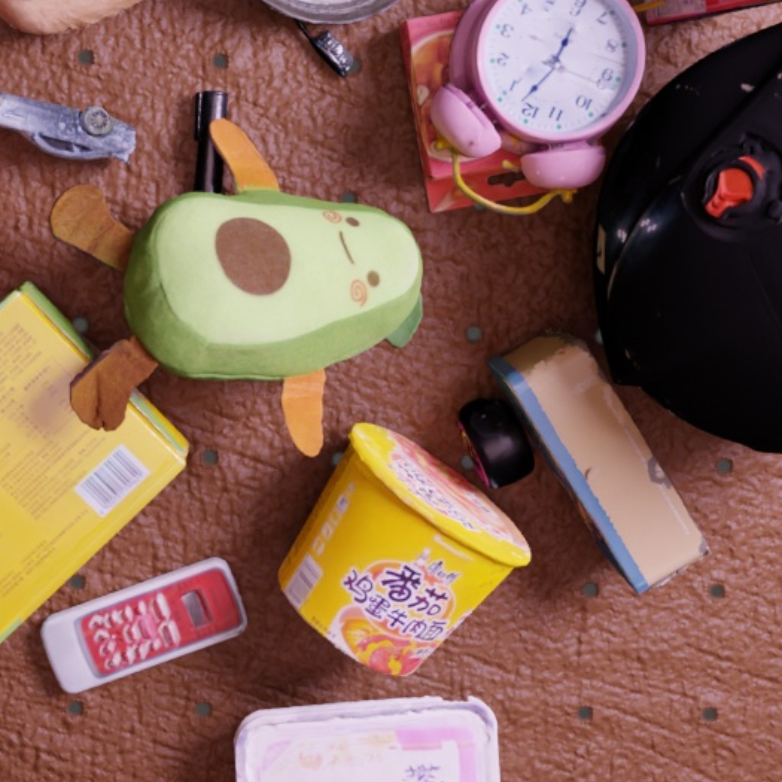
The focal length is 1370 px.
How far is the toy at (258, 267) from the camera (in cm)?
85.2
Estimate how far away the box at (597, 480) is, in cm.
89.0
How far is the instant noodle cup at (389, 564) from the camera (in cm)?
87.4
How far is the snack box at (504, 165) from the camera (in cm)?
88.7
